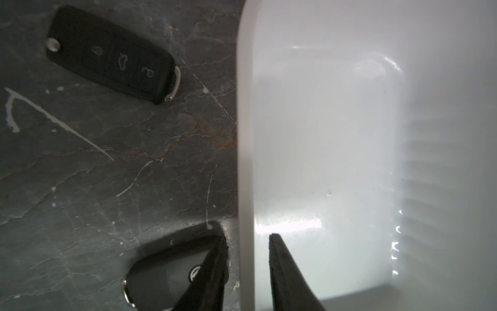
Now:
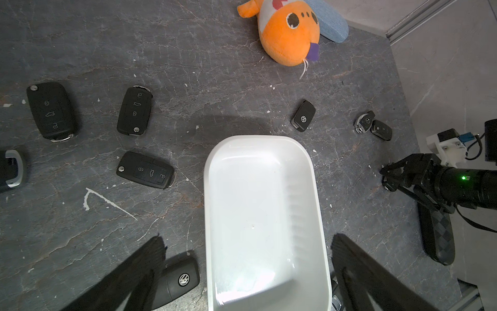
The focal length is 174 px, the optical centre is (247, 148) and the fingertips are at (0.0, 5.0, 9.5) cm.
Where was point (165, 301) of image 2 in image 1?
[160, 303]
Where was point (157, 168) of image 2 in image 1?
[134, 52]
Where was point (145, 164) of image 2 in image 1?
[105, 38]
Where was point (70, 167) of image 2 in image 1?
out of view
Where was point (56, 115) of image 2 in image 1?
out of view
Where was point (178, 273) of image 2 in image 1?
[189, 263]
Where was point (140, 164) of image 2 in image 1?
[95, 39]
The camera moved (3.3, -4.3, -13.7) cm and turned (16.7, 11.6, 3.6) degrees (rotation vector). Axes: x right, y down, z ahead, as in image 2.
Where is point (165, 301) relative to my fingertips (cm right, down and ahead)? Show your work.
Match in image 1: (160, 303)
Lens distortion: small
Without the rotation = (160, 303) rotated by (-16.7, -11.6, -3.6) degrees = (70, 492)
Shift in y = 492 − 301 = 191 px
Pixels from centre = 492 − 148 = 344 px
Depth = (focal length × move down − pixels from centre × move ahead) / shift = (174 × (-4.3) − 344 × (-13.7)) / 191 = (-748.2 − (-4712.8)) / 191 = 3964.6 / 191 = 20.8 cm
Right of the camera ≈ -9.9 cm
Down from the camera ≈ 17.1 cm
Offset = (right, down, depth) − fingertips = (-9.9, 17.1, 20.8) − (0.0, 5.0, 9.5) = (-9.9, 12.1, 11.3) cm
Would closing now pinch that exact spot? no
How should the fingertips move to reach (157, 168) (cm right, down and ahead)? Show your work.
Match in image 1: (134, 52)
Lens distortion: small
Without the rotation = (134, 52) rotated by (-16.7, -11.6, -3.6) degrees = (88, 109)
Shift in x = 88 − 157 = -69 px
Pixels from centre = 88 − 247 = -159 px
Depth = (focal length × move right − pixels from centre × move ahead) / shift = (174 × 3.3 − (-159) × (-13.7)) / (-69) = (574.2 − 2178.3) / (-69) = -1604.1 / (-69) = 23.2 cm
Right of the camera ≈ -12.0 cm
Down from the camera ≈ 2.5 cm
Offset = (right, down, depth) − fingertips = (-12.0, 2.5, 23.2) − (0.0, 5.0, 9.5) = (-12.0, -2.5, 13.7) cm
Would closing now pinch that exact spot? no
